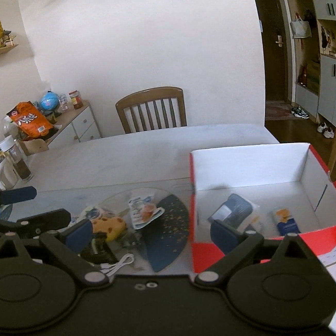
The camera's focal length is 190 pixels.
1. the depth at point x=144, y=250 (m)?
The camera is 0.33 m from point x=144, y=250.
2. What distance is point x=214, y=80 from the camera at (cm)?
Roughly 110 cm.
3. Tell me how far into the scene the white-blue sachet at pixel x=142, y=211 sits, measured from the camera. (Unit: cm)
Roughly 39 cm from the viewpoint.
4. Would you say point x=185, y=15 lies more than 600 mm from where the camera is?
Yes
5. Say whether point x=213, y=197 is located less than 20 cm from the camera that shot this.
No
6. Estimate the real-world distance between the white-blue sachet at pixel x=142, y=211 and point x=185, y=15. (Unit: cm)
About 111 cm, straight-line.
